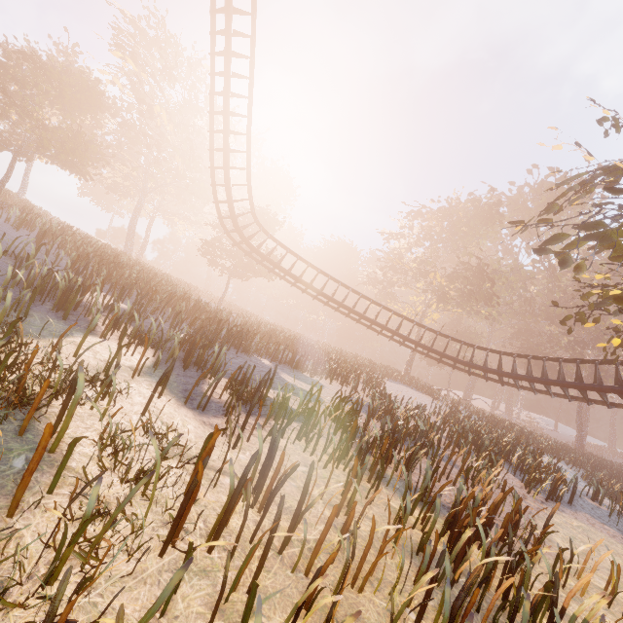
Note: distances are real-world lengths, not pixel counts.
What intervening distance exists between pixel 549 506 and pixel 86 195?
8168cm

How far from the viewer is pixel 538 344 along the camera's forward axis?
151 feet

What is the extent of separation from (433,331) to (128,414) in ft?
69.0

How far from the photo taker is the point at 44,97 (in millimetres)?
22938

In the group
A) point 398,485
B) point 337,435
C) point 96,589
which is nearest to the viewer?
point 96,589

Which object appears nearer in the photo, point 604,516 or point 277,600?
point 277,600

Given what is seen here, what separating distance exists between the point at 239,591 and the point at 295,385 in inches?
378

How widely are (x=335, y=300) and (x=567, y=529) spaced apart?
16.0m

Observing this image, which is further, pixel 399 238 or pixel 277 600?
pixel 399 238

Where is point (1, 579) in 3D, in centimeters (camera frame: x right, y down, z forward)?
(-248, 215, 249)

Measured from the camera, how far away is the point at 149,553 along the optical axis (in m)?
3.24

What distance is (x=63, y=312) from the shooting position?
8258 mm

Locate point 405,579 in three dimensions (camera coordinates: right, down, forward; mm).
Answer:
(1249, 3565, 4141)

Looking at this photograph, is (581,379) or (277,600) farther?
(581,379)

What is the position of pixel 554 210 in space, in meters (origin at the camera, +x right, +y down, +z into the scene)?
(9.10, -3.78, 11.67)

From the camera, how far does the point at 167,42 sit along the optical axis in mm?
34625

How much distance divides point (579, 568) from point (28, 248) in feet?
67.5

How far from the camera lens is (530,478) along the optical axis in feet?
39.0

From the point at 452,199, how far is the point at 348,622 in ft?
144

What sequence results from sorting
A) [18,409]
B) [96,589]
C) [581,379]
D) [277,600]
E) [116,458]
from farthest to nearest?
1. [581,379]
2. [18,409]
3. [116,458]
4. [277,600]
5. [96,589]

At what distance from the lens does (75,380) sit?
4156 mm

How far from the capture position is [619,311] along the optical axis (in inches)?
349

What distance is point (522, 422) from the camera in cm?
7400
